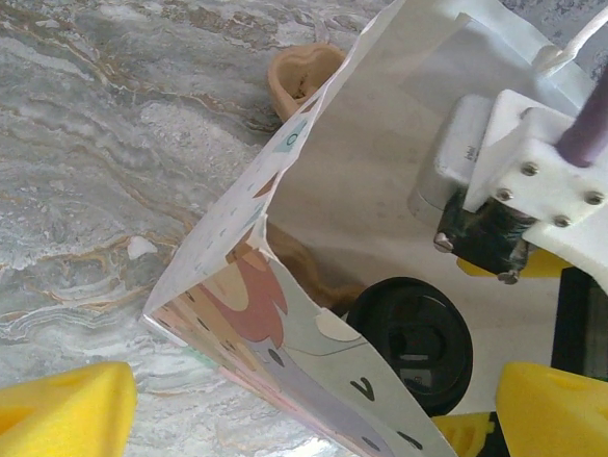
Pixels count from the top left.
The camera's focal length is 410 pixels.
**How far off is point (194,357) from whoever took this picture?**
It's roughly 0.317 m from the lens.

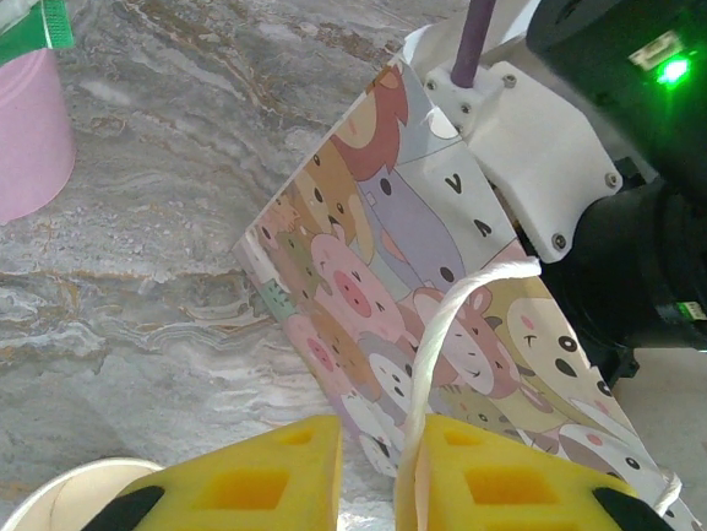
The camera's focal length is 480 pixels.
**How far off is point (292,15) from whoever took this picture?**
It's roughly 0.435 m from the lens.

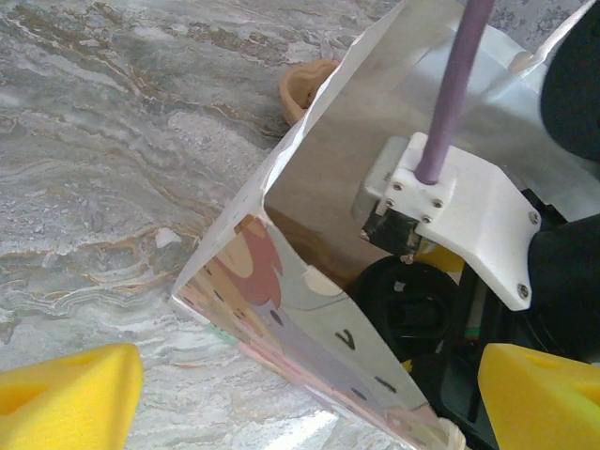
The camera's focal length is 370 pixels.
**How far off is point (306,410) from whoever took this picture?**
It's roughly 0.342 m from the lens.

